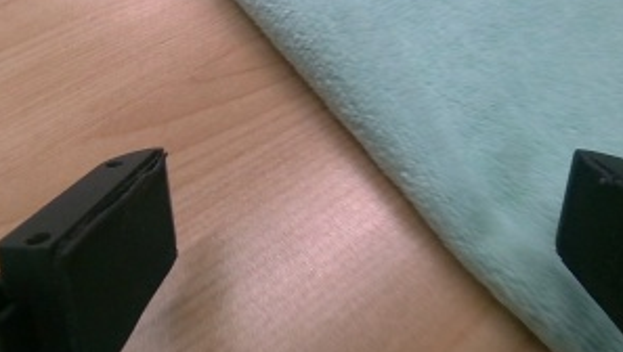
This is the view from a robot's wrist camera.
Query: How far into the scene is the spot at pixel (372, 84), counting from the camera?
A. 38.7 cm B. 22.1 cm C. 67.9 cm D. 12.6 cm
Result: D
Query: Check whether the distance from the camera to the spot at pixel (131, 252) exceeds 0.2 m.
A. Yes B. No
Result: B
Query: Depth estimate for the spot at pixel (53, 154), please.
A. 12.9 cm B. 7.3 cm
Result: A
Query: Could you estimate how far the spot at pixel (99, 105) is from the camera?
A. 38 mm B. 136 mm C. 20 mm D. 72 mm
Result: B
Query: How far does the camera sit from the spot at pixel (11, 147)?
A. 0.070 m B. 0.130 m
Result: B
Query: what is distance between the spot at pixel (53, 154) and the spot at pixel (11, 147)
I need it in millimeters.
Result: 12 mm.
